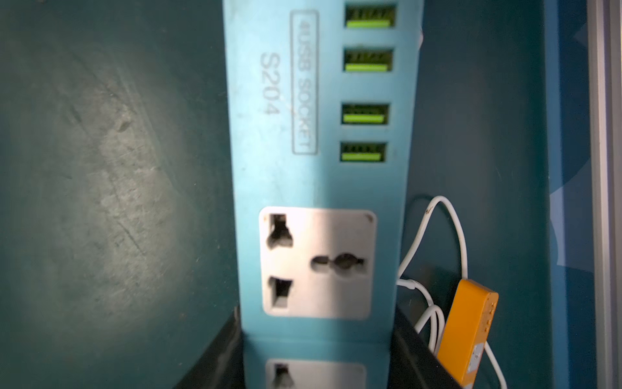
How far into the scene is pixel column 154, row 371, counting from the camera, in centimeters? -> 20.1 cm.
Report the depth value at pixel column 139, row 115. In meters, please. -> 0.197 m.
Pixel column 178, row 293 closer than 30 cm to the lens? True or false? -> True.
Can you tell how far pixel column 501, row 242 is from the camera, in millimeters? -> 345 mm.
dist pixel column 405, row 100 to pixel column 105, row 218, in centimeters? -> 24.7 cm.
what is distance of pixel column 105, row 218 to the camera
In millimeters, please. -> 189 mm.
